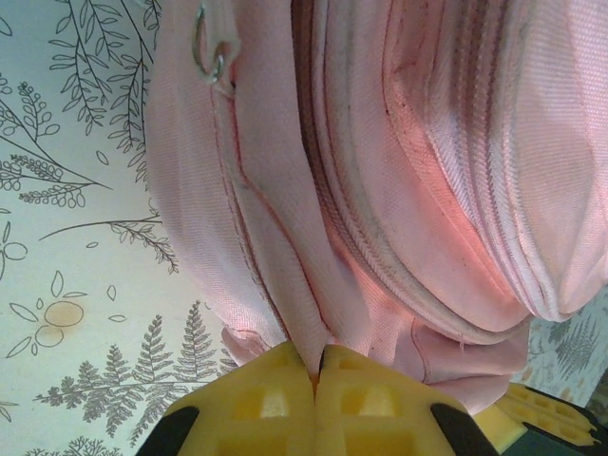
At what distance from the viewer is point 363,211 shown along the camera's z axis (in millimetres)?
97

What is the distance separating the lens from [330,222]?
0.100 meters

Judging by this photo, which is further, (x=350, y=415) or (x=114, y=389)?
(x=114, y=389)

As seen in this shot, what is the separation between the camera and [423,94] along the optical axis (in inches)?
3.60

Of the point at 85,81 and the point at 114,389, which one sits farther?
the point at 114,389

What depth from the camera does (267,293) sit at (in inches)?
3.47

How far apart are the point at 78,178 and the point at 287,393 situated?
11.4 centimetres

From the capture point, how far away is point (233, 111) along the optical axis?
0.077 metres

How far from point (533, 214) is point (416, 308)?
43 mm

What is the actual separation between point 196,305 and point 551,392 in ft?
1.776

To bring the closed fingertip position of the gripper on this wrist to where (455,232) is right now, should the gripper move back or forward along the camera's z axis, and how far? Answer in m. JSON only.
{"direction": "forward", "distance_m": 0.020}

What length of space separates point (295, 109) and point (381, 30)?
0.098 ft

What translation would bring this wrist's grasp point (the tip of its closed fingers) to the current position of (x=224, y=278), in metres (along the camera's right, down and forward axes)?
(-0.025, -0.020, 0.010)

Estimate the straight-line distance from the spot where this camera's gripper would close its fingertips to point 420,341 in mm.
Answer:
55

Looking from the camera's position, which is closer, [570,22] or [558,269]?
[570,22]

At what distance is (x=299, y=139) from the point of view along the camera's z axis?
0.081 metres

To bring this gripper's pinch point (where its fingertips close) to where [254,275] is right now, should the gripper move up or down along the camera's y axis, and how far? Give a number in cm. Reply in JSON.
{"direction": "up", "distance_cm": 2.3}

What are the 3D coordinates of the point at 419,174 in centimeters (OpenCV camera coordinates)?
(3.1, -1.5, 10.4)

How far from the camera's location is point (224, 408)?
0.212 feet

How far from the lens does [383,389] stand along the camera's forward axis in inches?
2.79

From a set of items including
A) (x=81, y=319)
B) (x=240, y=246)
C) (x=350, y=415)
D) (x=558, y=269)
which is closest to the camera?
(x=350, y=415)

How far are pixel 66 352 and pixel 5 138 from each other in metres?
0.085

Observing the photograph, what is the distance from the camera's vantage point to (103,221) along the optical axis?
142 millimetres

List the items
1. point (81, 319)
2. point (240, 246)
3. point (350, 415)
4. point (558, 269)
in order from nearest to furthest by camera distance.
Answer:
point (350, 415)
point (240, 246)
point (558, 269)
point (81, 319)

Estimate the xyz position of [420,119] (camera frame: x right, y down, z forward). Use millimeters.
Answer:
(29, -28, 94)

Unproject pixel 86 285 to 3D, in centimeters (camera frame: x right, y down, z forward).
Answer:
(-8.7, 2.3, 14.5)

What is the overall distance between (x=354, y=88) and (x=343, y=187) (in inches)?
0.93
